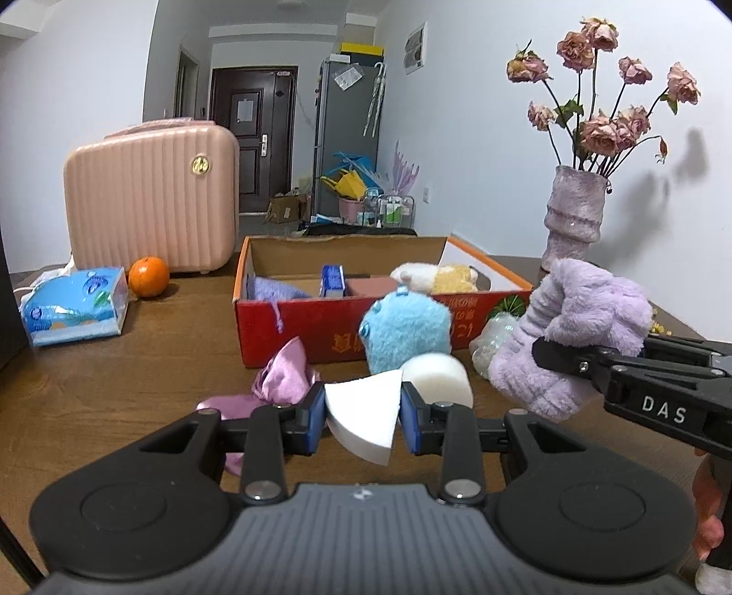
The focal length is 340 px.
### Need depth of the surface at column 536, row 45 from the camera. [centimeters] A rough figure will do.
83 cm.

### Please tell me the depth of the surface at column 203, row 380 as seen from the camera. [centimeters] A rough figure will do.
29 cm.

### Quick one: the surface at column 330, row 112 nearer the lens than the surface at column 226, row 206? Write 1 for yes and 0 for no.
0

